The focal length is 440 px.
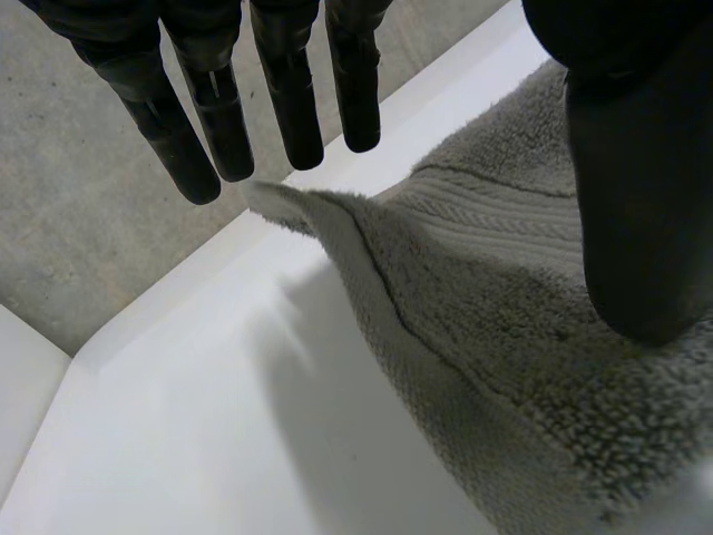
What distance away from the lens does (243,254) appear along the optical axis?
389 mm

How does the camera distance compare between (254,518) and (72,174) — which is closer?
(254,518)

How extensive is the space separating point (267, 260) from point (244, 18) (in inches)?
12.60

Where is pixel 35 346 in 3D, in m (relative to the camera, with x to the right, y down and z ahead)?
(-0.340, 0.079, 0.457)

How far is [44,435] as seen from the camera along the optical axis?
35.2cm

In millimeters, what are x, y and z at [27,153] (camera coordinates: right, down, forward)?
(-341, -122, 447)

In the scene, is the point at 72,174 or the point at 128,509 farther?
the point at 72,174

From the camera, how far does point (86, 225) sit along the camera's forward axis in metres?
0.485

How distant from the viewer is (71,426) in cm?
32.5

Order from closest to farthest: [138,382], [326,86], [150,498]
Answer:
[150,498], [138,382], [326,86]

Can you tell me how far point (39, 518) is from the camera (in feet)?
0.806

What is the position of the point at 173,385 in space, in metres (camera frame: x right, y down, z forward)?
(-0.113, 0.070, 0.267)

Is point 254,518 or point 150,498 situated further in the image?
point 150,498

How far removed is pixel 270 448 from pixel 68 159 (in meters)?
0.442

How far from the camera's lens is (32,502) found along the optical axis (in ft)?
0.881

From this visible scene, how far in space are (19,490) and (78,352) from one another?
217mm

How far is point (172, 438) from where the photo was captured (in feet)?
0.727

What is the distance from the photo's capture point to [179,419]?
0.231 meters

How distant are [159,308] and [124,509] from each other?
0.251 meters

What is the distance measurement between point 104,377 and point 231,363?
18.9cm

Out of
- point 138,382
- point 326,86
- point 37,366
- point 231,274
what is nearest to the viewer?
point 138,382

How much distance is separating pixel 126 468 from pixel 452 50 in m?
0.570

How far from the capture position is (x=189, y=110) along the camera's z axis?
0.494 metres
